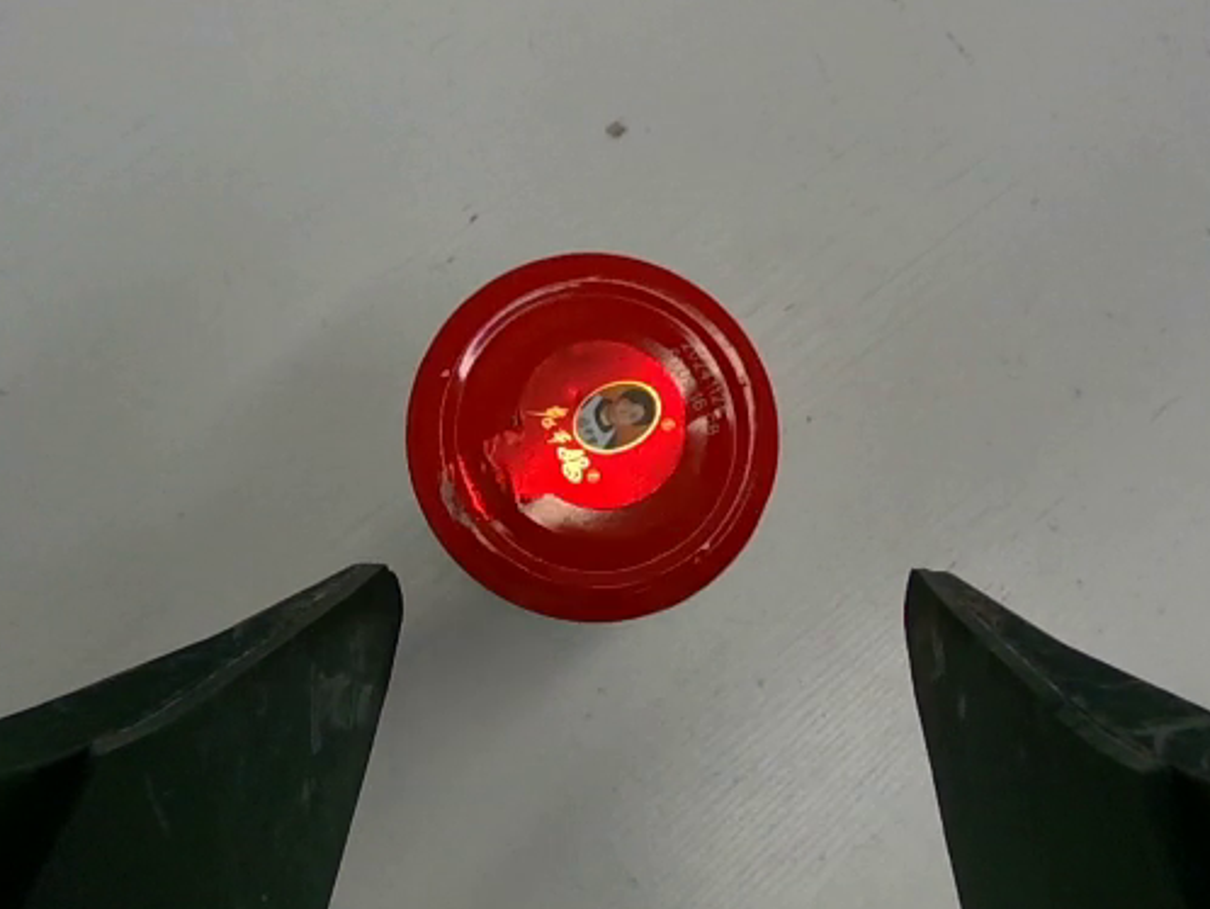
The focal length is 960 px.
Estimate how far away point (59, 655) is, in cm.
27.1
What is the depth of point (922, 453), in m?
0.32
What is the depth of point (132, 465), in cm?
28.0
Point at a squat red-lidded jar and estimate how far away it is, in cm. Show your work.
Location: (594, 436)
Opposite edges: (409, 438), (776, 438)
Span in pixels = 776 − 409 = 367 px
Actual span ≈ 6.4 cm
Depth = focal length × actual span ÷ span in pixels = 960 × 6.4 ÷ 367 = 16.7 cm
